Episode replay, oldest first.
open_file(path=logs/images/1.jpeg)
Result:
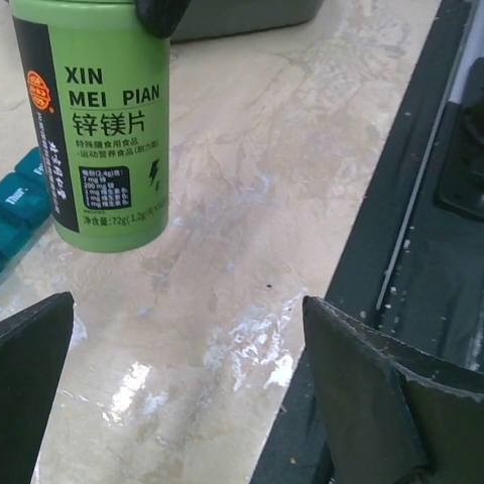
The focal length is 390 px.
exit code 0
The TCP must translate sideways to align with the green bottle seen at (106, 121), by 24 millimeters left.
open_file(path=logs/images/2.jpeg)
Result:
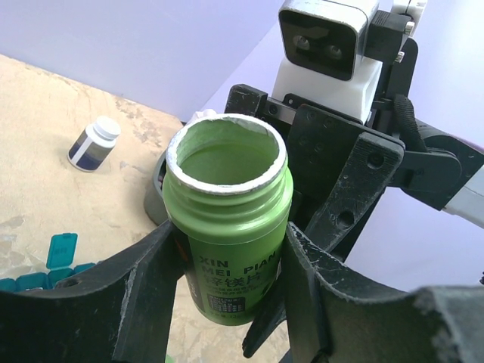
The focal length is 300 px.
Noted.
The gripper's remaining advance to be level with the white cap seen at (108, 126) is 296 millimeters.
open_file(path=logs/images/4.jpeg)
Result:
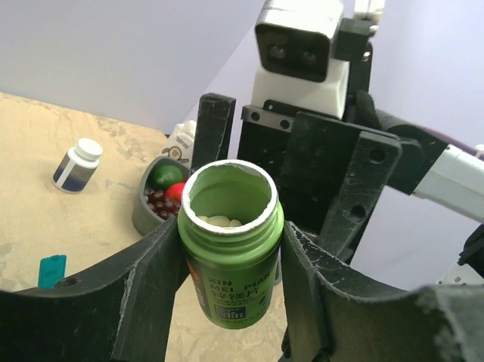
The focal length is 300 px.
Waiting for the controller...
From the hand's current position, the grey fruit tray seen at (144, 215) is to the left.
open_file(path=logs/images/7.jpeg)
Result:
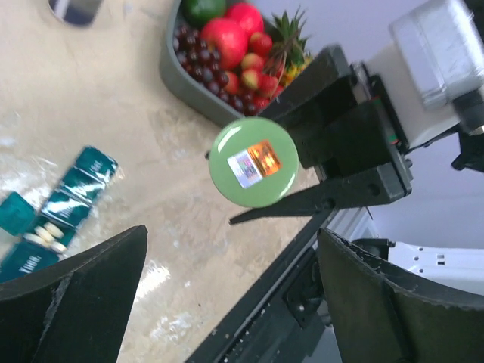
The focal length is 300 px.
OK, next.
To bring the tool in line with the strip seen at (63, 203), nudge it left.
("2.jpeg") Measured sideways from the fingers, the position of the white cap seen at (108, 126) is 208 millimeters left.
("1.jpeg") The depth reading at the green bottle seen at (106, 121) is 125 millimeters.
